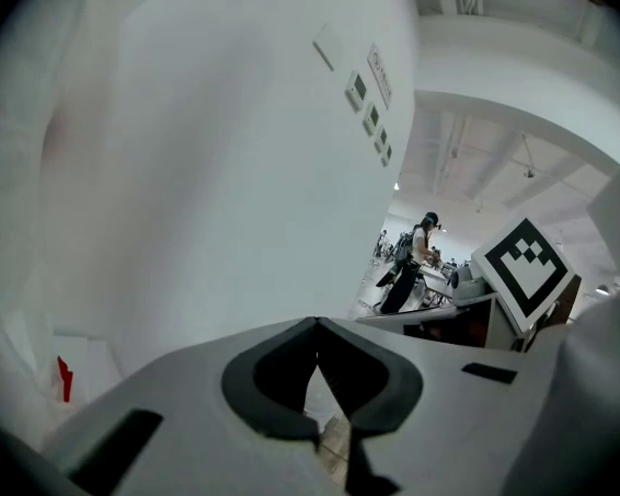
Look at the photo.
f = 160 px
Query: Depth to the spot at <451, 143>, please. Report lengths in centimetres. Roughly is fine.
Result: 249 centimetres.
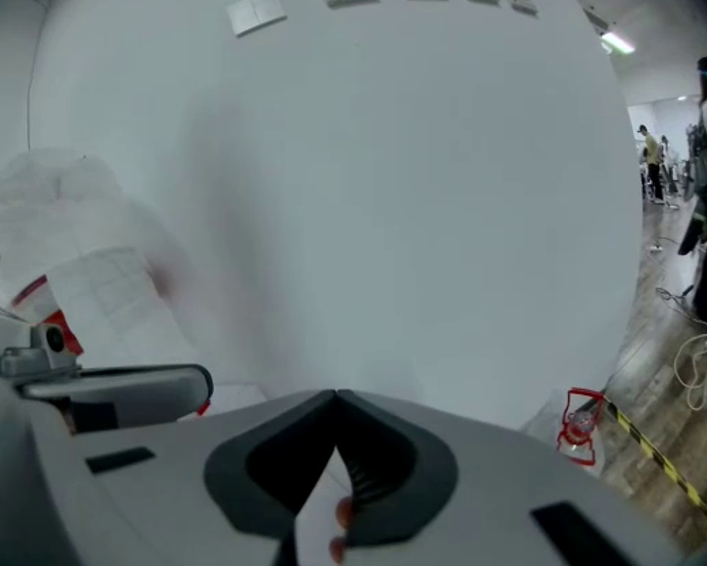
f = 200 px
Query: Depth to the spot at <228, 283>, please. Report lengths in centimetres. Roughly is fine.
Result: 31 centimetres.
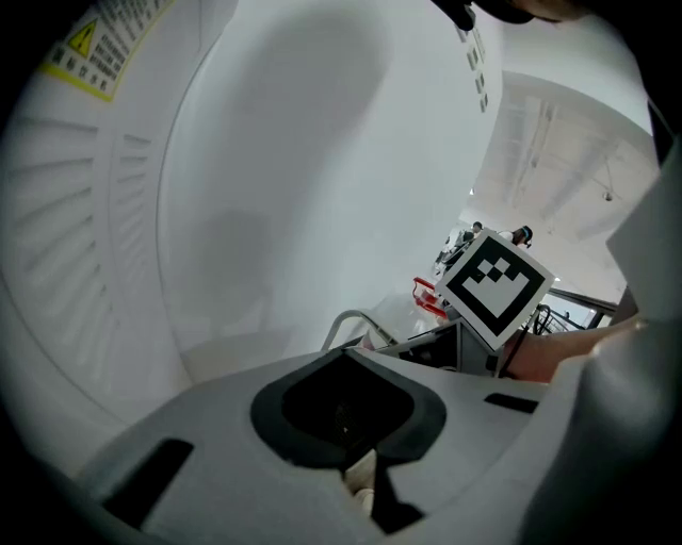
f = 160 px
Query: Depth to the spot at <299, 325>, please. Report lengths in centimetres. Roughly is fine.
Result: 43 centimetres.
